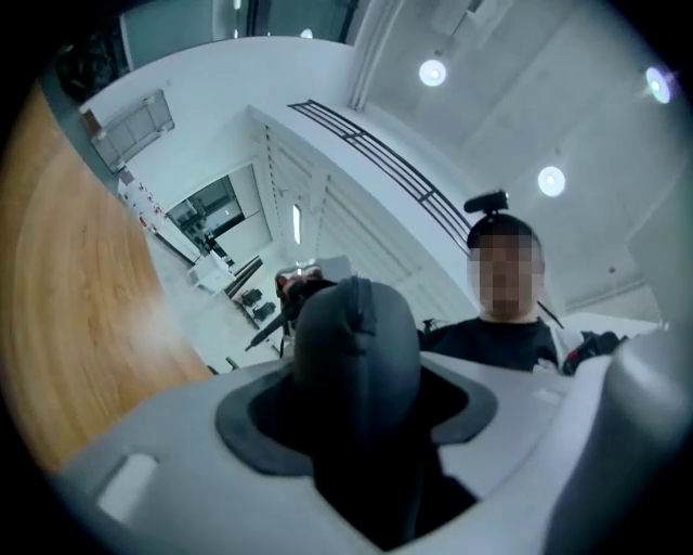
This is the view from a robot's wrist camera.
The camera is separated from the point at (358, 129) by 2.12 m.
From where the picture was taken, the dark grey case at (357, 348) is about 0.07 m away.
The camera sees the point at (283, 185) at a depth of 2.93 m.
